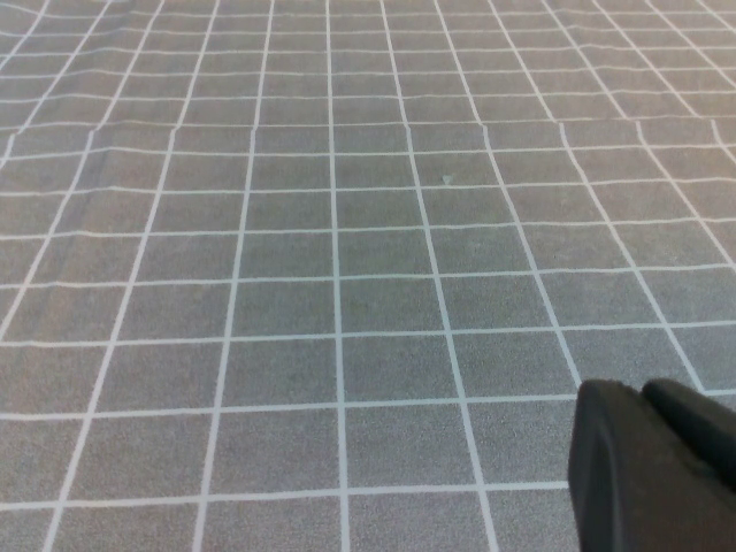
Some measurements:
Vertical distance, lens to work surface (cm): 22.3
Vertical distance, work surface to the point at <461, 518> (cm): 0.0
